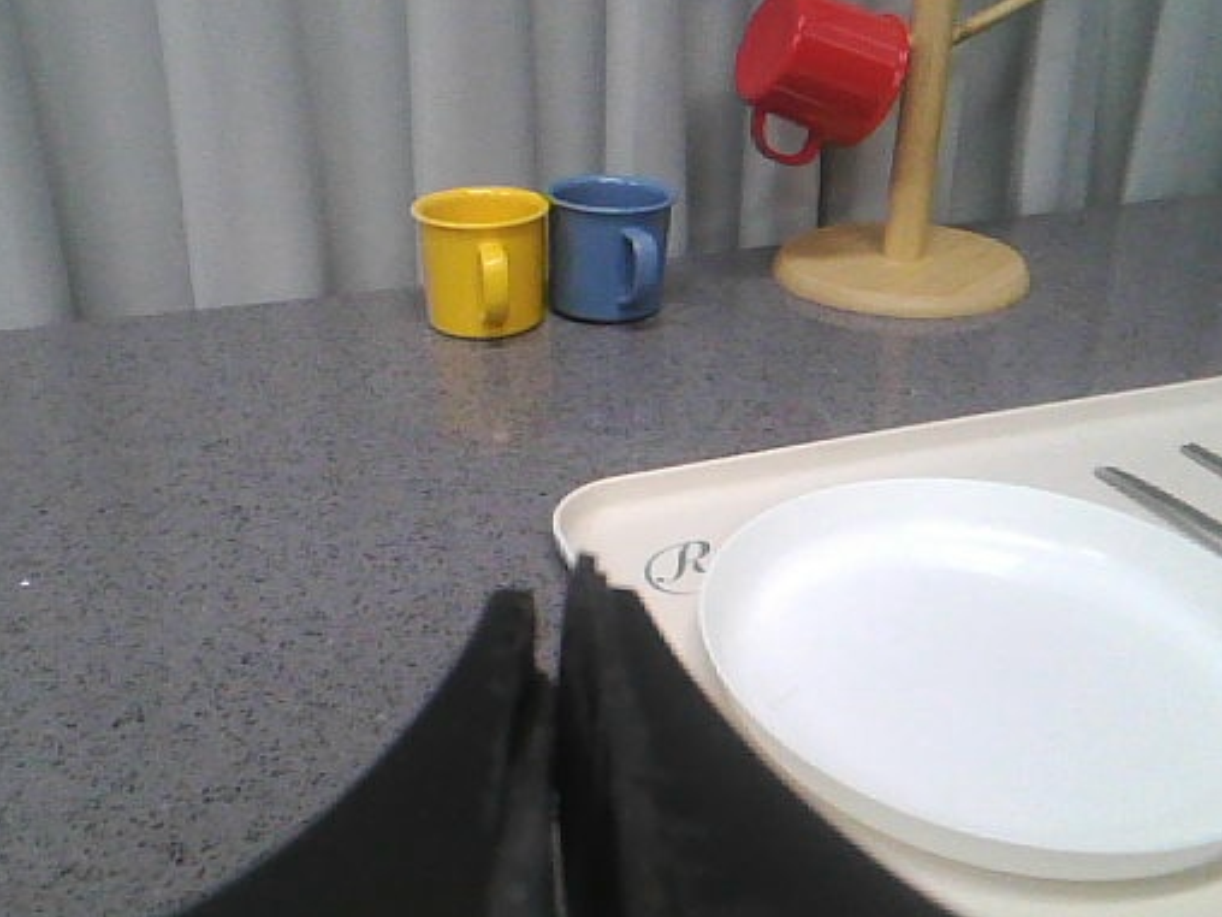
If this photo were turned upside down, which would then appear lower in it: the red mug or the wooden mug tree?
the red mug
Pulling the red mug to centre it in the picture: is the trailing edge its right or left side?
right
